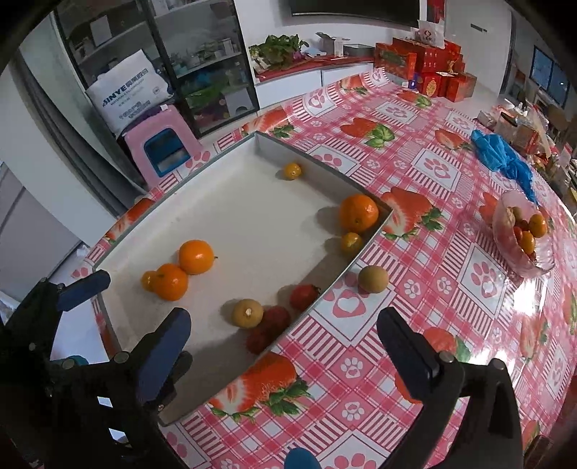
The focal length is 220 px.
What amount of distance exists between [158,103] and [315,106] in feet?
2.78

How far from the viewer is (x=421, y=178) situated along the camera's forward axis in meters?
0.25

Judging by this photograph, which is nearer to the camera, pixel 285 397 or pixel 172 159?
pixel 285 397

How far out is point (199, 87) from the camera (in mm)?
1040

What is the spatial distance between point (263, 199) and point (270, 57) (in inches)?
62.82

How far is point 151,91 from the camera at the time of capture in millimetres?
671

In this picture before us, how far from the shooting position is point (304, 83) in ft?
4.34

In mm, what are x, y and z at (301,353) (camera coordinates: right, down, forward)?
(16, 93, 177)

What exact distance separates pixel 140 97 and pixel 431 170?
42.26 inches

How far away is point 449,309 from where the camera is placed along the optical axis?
0.17 m

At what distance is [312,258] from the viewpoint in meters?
0.22

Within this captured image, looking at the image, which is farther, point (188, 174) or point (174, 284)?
point (188, 174)

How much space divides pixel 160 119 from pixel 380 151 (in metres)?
0.95

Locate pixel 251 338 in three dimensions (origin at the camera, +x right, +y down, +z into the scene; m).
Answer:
(-0.026, 0.076, 0.172)

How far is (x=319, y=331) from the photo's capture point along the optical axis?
7.27 inches

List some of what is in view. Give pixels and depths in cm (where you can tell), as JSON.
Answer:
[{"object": "brown fruit", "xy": [372, 279], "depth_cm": 18.0}, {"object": "yellow-brown fruit", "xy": [247, 313], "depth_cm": 17.2}, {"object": "glass bowl", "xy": [523, 234]}, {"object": "shallow white tray", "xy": [252, 223], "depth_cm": 24.6}]

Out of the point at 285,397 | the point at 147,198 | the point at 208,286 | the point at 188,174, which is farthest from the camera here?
the point at 188,174

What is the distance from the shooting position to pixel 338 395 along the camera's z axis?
154 millimetres
